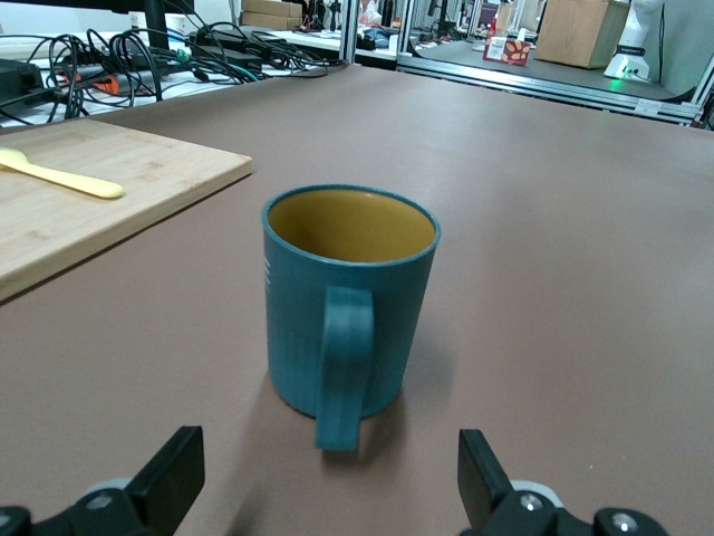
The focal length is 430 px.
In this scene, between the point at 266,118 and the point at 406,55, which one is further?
the point at 406,55

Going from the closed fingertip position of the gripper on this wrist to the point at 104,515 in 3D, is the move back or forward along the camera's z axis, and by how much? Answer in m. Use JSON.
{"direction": "back", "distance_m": 0.066}

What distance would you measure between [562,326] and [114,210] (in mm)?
352

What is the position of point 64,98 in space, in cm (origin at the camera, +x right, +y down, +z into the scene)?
(-41.8, -24.5, 60.4)

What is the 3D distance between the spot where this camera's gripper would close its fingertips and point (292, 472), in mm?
41

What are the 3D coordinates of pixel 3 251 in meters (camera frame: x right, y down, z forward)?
(-0.230, -0.013, 0.277)

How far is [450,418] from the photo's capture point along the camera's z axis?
22.5 centimetres

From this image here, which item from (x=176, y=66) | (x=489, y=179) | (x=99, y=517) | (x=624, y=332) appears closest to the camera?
(x=99, y=517)

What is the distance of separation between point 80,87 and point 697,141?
1242 mm

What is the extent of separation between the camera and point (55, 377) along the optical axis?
8.53 inches

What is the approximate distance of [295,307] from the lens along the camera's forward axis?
0.183 metres

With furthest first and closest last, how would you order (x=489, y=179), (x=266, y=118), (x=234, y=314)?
1. (x=266, y=118)
2. (x=489, y=179)
3. (x=234, y=314)

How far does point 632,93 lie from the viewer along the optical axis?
1733mm

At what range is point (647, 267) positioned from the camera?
400 millimetres

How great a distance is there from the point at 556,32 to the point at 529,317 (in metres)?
2.815

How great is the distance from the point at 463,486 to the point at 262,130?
1.958 ft

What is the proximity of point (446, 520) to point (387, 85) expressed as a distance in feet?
3.586

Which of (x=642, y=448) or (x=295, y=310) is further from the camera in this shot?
(x=642, y=448)

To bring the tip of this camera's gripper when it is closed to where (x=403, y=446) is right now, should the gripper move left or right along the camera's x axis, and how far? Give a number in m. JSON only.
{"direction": "right", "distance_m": 0.031}

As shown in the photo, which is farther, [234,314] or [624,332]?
[624,332]

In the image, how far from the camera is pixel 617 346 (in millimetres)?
293

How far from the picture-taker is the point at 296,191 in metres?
0.215

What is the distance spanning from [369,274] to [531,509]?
0.093 m

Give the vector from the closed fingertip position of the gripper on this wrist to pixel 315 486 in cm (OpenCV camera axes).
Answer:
(-0.9, 3.0, 2.1)

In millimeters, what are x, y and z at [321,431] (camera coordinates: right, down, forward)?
(-16, 65, 176)

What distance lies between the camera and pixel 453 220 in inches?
17.37

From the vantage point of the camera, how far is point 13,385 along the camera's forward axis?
0.689 ft
